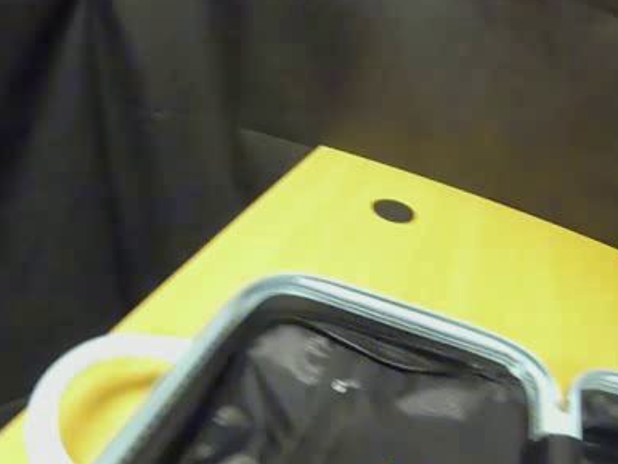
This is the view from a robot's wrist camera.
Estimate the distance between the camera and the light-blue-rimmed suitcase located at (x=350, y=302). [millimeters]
329 millimetres
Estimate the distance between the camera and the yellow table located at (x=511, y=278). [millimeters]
528 millimetres
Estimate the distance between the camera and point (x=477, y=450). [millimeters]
261 millimetres
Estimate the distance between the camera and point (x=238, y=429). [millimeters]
255 millimetres
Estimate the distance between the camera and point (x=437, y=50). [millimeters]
599 millimetres
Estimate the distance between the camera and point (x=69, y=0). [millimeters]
593 millimetres
